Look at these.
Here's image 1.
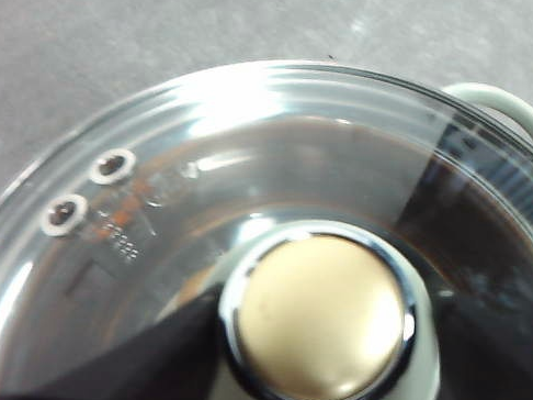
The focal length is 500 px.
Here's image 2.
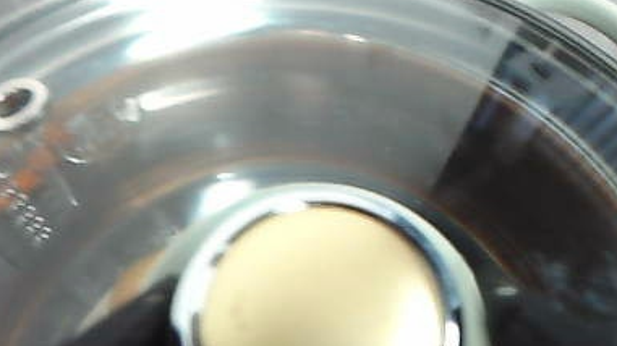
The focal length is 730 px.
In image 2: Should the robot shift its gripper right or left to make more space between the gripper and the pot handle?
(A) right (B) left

B

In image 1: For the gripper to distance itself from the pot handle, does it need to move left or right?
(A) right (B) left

B

